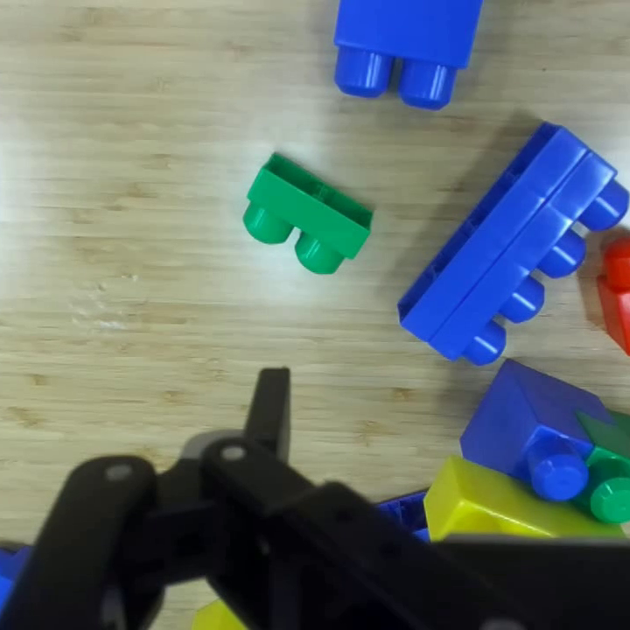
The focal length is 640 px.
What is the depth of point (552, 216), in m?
0.312
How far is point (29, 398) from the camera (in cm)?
40.1
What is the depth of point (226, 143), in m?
0.341
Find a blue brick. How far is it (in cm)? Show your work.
Location: (416, 31)
Edge pixels: (338, 55), (470, 55)
Apparent size = 470 − 338 = 132 px
Real size ≈ 6.1 cm
Depth = focal length × real size / apparent size = 640 × 6.1 / 132 = 29.6 cm
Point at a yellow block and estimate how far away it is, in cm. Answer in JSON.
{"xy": [479, 501], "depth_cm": 28.7}
